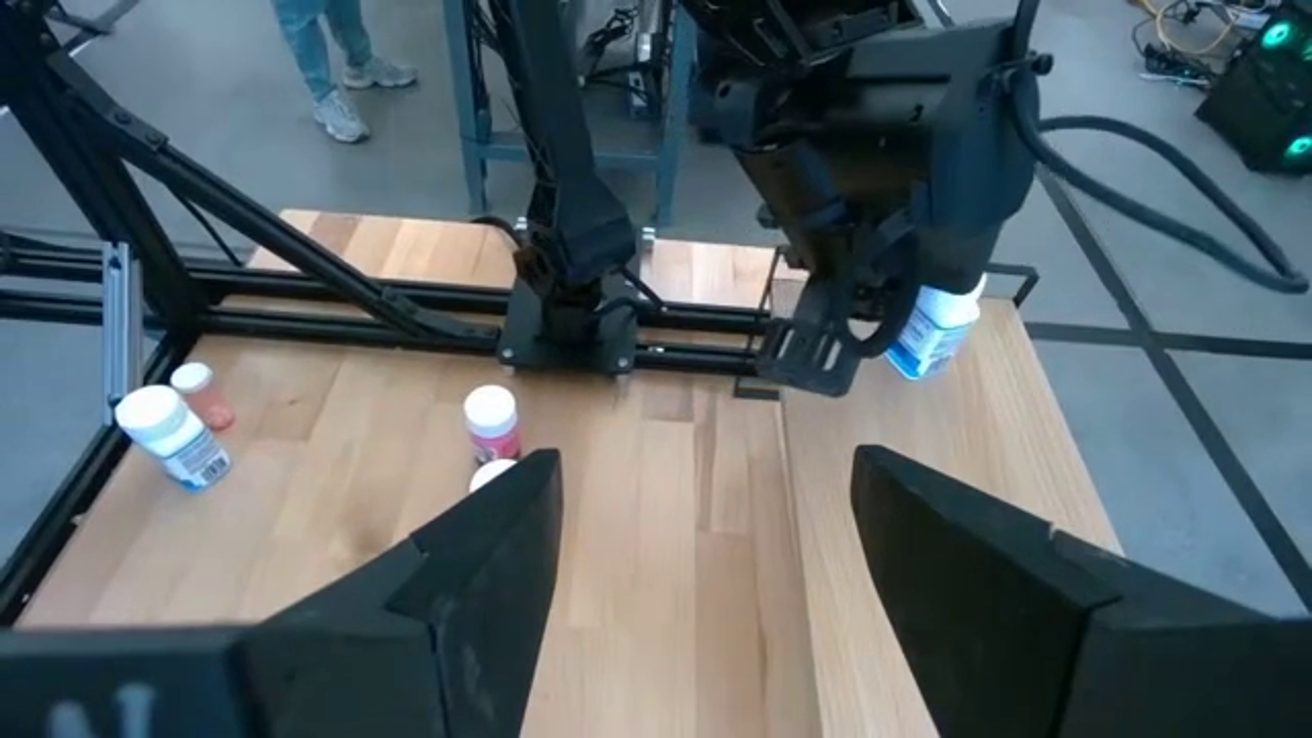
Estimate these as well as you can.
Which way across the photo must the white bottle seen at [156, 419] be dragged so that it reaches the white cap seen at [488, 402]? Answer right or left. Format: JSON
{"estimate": "right"}
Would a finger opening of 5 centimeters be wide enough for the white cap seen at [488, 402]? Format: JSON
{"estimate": true}
